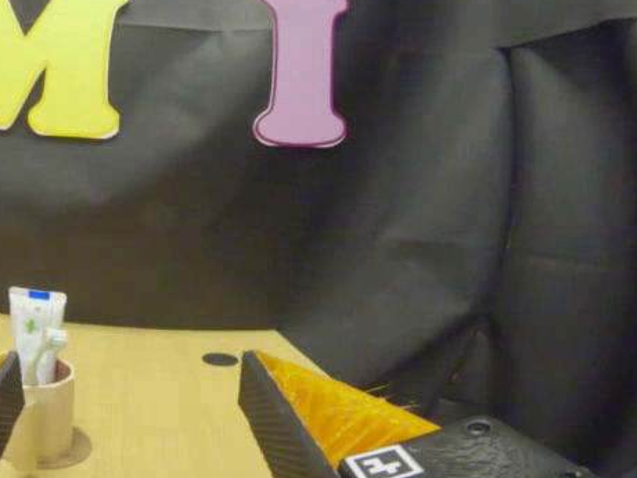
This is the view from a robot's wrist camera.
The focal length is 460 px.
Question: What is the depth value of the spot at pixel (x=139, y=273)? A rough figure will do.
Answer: Its depth is about 0.69 m.

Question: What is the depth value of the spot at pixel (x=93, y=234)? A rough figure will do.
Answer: Its depth is about 0.64 m.

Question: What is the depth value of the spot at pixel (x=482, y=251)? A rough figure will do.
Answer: Its depth is about 0.75 m.

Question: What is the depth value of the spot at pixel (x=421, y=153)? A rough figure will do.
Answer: Its depth is about 0.74 m.

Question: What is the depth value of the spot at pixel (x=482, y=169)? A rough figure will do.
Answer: Its depth is about 0.73 m.

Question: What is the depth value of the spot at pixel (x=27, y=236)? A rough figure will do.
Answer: Its depth is about 0.60 m.

